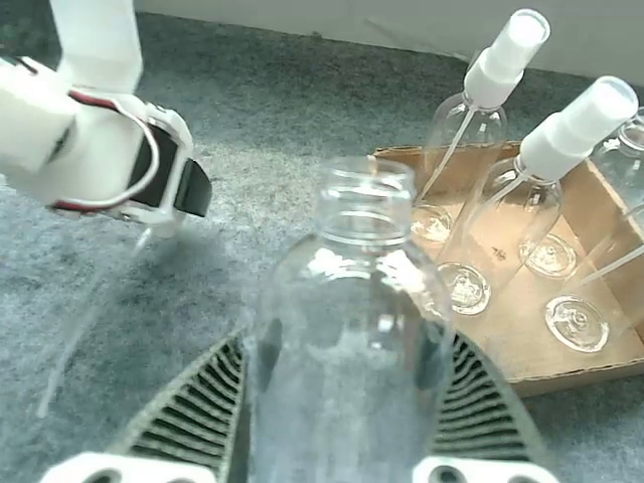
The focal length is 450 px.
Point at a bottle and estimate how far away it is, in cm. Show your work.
Position in the image: (470, 118)
Edges: (438, 108), (503, 143)
Apparent size = √((503 - 438)² + (143 - 108)²) = 74 px
Real size ≈ 3.9 cm
Distance from the camera = focal length · real size / apparent size = 450 · 3.9 / 74 = 23.7 cm
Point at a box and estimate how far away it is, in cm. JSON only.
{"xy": [539, 366], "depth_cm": 25.3}
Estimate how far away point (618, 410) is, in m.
0.244
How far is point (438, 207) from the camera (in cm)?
31.6
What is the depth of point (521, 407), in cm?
9.0
